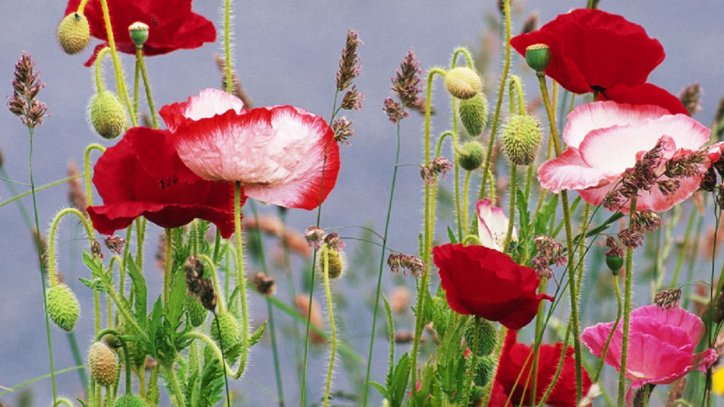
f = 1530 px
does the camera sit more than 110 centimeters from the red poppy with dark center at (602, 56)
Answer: No.
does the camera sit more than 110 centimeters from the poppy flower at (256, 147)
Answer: No.
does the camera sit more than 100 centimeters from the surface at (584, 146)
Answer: No.
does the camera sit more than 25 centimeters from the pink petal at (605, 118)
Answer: Yes.
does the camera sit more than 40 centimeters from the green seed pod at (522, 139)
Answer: Yes.
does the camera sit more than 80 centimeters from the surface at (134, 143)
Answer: No.
